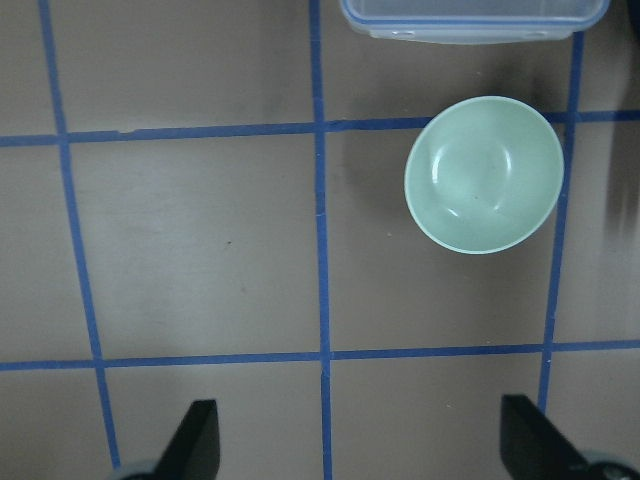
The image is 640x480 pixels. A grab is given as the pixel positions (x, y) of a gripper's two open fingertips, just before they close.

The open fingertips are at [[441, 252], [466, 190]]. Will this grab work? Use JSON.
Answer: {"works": true}

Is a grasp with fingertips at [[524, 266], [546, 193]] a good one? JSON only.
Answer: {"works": false, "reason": "finger_hits_object"}

